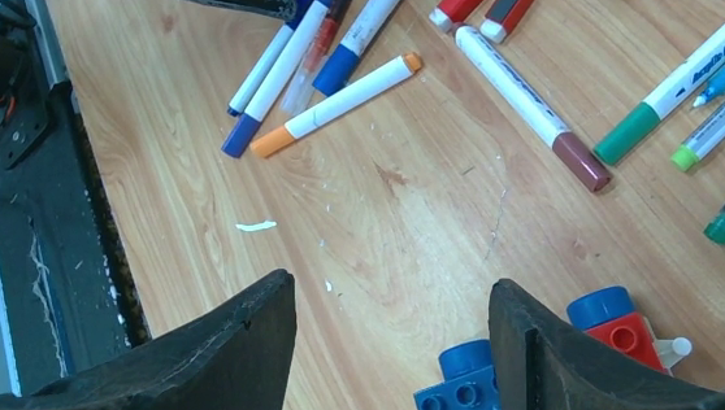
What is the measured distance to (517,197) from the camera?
0.893 feet

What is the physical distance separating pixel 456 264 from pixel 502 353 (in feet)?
0.53

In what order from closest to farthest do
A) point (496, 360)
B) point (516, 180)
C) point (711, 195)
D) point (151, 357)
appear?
point (151, 357) → point (496, 360) → point (711, 195) → point (516, 180)

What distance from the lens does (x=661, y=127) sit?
0.796ft

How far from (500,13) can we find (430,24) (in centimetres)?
5.0

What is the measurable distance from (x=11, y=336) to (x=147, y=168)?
0.19 metres

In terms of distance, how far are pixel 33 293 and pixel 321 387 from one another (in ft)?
0.96

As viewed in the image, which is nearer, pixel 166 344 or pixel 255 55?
pixel 166 344

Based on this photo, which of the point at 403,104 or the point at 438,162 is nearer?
the point at 438,162

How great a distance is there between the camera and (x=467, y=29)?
0.980 ft

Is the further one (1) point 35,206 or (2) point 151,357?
(1) point 35,206

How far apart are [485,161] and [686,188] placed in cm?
9.6

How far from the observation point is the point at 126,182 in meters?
0.45

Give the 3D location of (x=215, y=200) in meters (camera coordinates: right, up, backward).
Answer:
(-0.099, 0.003, -0.388)

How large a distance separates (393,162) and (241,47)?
16.6 centimetres

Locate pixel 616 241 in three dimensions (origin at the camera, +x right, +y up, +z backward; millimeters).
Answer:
(115, -17, -242)

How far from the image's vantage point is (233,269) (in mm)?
364

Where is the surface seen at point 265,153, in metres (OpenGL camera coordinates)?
(-0.061, 0.033, -0.366)

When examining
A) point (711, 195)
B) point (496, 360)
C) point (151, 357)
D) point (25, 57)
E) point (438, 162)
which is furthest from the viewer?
point (25, 57)

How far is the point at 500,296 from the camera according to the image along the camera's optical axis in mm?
127

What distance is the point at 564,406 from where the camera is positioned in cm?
7.2

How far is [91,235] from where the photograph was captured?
0.45 m

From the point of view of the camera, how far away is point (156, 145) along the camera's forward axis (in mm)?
437
